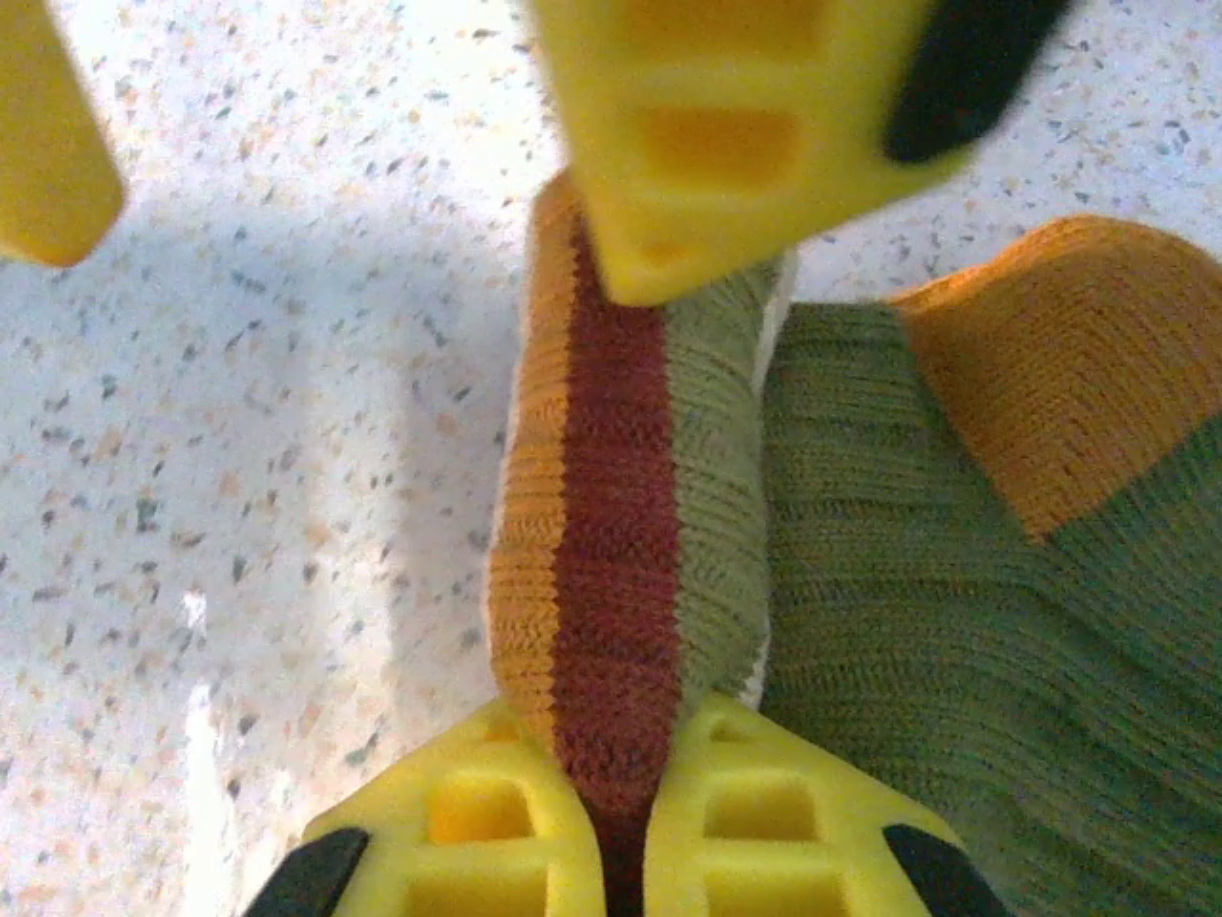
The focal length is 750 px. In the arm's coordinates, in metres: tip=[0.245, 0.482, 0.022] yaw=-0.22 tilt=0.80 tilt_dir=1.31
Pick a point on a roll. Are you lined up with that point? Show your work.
Roll: pixel (611, 516)
Where the gripper would land if lowered straight down: (620, 742)
Offset right in the image ≈ -0.003 m
Offset up in the image ≈ 0.022 m
Image right, in the arm's axes = (cos(yaw), sin(yaw)) = (cos(-0.22), sin(-0.22)) = (0.976, -0.218)
Image up, in the arm's axes = (-sin(yaw), cos(yaw)) = (0.218, 0.976)
Move = offset right · image right + offset up · image up = -0.003 · (0.976, -0.218) + 0.022 · (0.218, 0.976) = (0.002, 0.022) m
Target = tip + move = (0.245, 0.482) + (0.002, 0.022) = (0.247, 0.504) m
Length of the move = √(0.002² + 0.022²) = 0.022 m
Lined up (within 0.02 m)? 0.022 ≥ 0.02, so no
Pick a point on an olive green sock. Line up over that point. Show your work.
Olive green sock: pixel (898, 631)
Where the gripper would land if lowered straight down: (620, 742)
Offset right in the image ≈ 0.038 m
Offset up in the image ≈ 0.015 m
Image right, in the arm's axes = (cos(yaw), sin(yaw)) = (cos(-0.22), sin(-0.22)) = (0.976, -0.218)
Image up, in the arm's axes = (-sin(yaw), cos(yaw)) = (0.218, 0.976)
Move = offset right · image right + offset up · image up = 0.038 · (0.976, -0.218) + 0.015 · (0.218, 0.976) = (0.040, 0.006) m
Target = tip + move = (0.245, 0.482) + (0.040, 0.006) = (0.285, 0.488) m
Length of the move = √(0.040² + 0.006²) = 0.040 m
Lined up before moving (within 0.02 m)? 0.040 ≥ 0.02, so no
